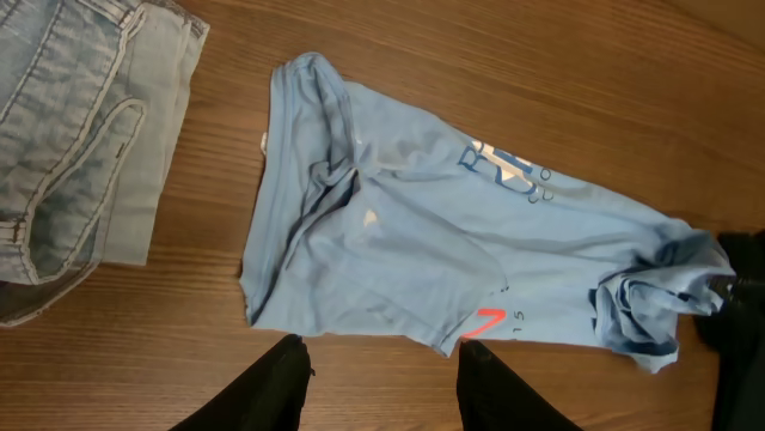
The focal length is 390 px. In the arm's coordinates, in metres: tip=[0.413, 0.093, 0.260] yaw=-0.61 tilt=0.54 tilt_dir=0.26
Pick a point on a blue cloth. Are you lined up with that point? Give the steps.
Blue cloth: pixel (426, 240)
Going straight down, the gripper lands at: (275, 239)
Error right in the picture ≈ 0.149 m
Error up in the picture ≈ -0.006 m
Picture right, in the arm's axes = (cos(yaw), sin(yaw)) = (cos(-0.61), sin(-0.61)) = (0.820, -0.573)
Picture up, in the arm's axes = (-sin(yaw), cos(yaw)) = (0.573, 0.820)
Move = error right * picture right + error up * picture up = 0.149 * (0.820, -0.573) + (-0.006) * (0.573, 0.820) = (0.119, -0.090) m
Goal = tip + move = (0.413, 0.093) + (0.119, -0.090) = (0.532, 0.003) m
Distance to move = sqrt(0.119^2 + (-0.090)^2) = 0.149 m
Lined up (within 0.02 m)? 0.149 >= 0.02, so no
